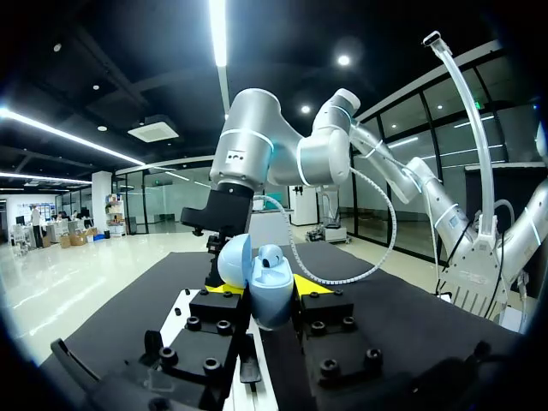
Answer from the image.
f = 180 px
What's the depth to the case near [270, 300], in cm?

9.2 centimeters

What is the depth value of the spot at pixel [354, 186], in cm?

361.2 centimeters

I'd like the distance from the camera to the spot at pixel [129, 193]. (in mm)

4486 millimeters

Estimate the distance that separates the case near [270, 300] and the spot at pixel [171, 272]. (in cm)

50.1 centimeters

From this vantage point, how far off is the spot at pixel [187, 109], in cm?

274.6 centimeters

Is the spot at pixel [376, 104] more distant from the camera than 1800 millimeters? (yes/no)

yes

